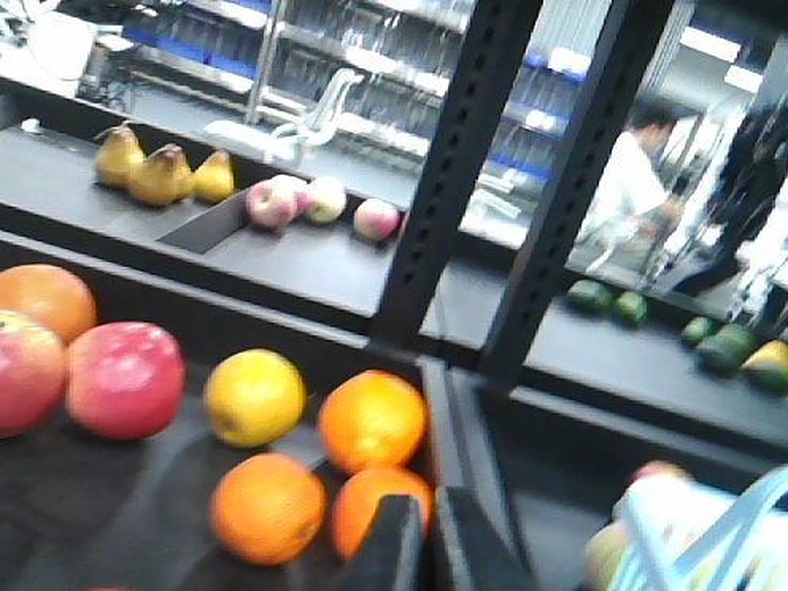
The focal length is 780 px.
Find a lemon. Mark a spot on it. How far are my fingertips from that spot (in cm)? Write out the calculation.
Where the fingertips would meet: at (427, 543), depth ≈ 12.0 cm
Lemon: at (256, 393), depth ≈ 66.4 cm
Ahead = object depth − fingertip depth = 66.4 − 12.0 = 54.4 cm
Right of the fingertips ≈ -14.3 cm
Down from the fingertips ≈ 0.9 cm
Straight-line distance = √(ahead² + right² + down²) = √(54.4² + (-14.3)² + 0.9²) = 56.3 cm
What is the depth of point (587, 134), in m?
0.788
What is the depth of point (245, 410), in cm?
66.1
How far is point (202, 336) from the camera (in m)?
0.819
